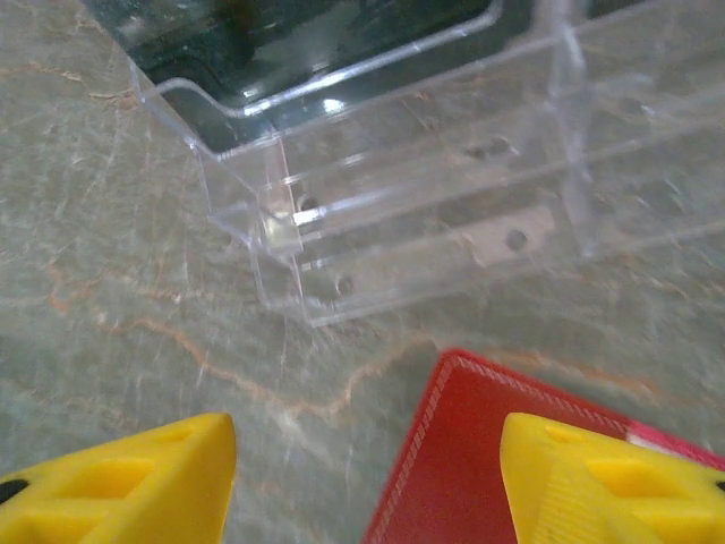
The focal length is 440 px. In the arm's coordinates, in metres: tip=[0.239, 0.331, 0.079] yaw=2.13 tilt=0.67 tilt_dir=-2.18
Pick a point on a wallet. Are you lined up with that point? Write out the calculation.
Wallet: pixel (487, 464)
Going straight down, the gripper lands at: (408, 407)
Error right in the picture ≈ 0.022 m
Error up in the picture ≈ -0.015 m
Picture right, in the arm's axes = (cos(yaw), sin(yaw)) = (cos(2.13), sin(2.13)) = (-0.531, 0.848)
Picture up, in the arm's axes = (-sin(yaw), cos(yaw)) = (-0.848, -0.531)
Move = error right × picture right + error up × picture up = 0.022 × (-0.531, 0.848) + (-0.015) × (-0.848, -0.531) = (0.001, 0.027) m
Target = tip + move = (0.239, 0.331) + (0.001, 0.027) = (0.240, 0.358) m
Distance to move = √(0.001² + 0.027²) = 0.027 m
Lined up (within 0.02 m)? 0.027 ≥ 0.02, so no
